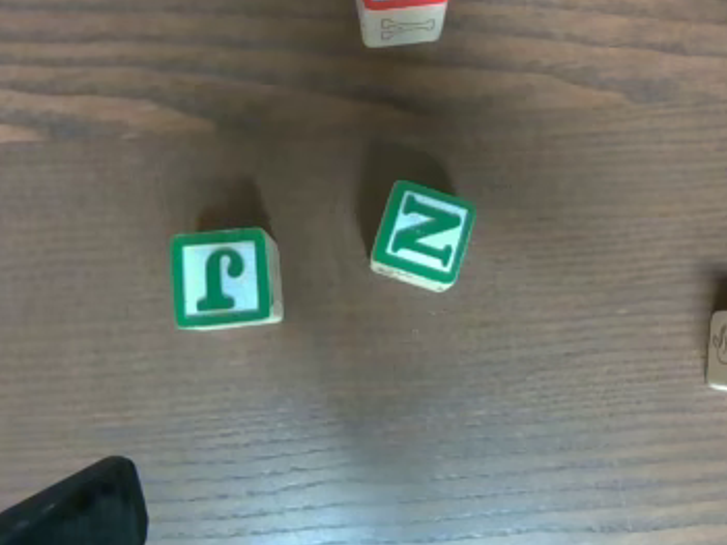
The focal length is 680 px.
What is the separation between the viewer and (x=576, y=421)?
245 millimetres

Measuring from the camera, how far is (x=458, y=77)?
0.852 feet

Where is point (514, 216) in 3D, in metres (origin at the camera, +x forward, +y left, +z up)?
(0.254, -0.059, 0.022)

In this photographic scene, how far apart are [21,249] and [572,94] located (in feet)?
0.69

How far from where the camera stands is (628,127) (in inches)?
10.09

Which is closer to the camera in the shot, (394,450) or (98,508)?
(98,508)

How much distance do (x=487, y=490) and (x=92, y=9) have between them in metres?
0.23

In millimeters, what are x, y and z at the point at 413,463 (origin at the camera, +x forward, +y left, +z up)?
(245, -19, -69)

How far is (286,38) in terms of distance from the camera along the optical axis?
262mm

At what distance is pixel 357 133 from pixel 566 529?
0.549ft

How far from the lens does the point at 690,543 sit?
240 mm

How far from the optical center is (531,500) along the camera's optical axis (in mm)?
243

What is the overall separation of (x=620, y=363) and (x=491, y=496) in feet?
0.23

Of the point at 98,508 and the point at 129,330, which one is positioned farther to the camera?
the point at 129,330

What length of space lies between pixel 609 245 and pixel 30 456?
0.22 m

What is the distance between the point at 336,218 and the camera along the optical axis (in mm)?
255

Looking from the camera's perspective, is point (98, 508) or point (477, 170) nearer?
point (98, 508)

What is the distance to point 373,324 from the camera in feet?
0.82

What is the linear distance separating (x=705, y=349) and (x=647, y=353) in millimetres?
24

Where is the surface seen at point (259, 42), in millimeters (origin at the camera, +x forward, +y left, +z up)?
(262, 38, 87)

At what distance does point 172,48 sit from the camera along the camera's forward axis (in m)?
0.26
